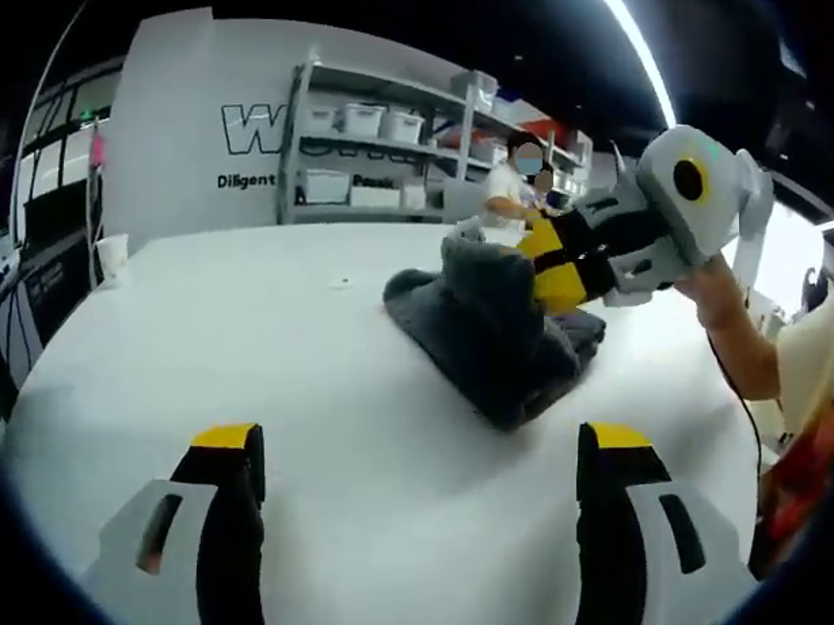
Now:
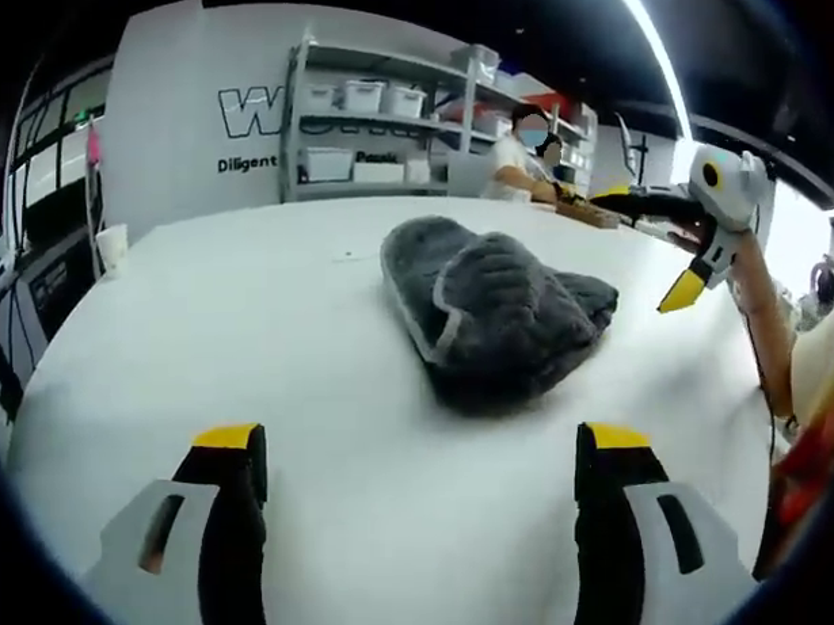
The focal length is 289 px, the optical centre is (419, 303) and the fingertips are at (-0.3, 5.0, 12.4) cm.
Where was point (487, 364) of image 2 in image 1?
[481, 383]
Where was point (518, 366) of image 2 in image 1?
[511, 388]
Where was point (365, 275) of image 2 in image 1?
[361, 298]
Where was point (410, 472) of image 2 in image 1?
[407, 483]
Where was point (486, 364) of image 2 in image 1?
[480, 383]
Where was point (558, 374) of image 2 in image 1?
[544, 402]
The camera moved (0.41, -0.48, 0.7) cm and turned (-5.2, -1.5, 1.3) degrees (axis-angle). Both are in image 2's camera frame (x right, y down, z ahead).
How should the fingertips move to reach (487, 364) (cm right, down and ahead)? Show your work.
Same point in image 1: (481, 383)
Lens distortion: too large to triangulate
Depth by eye: about 17.4 cm
Right of the camera: about 4.3 cm
Down from the camera: about 3.8 cm
Offset = (right, down, depth) - fingertips = (4.3, 3.8, 17.4) - (-0.3, 5.0, 12.4) = (4.6, -1.2, 5.0) cm
Is that point where the fingertips would close? no
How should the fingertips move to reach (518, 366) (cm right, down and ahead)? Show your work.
Same point in image 1: (511, 388)
Lens distortion: too large to triangulate
Depth by eye: about 17.3 cm
Right of the camera: about 6.3 cm
Down from the camera: about 4.1 cm
Offset = (right, down, depth) - fingertips = (6.3, 4.1, 17.3) - (-0.3, 5.0, 12.4) = (6.6, -0.9, 4.9) cm
Is that point where the fingertips would close? no
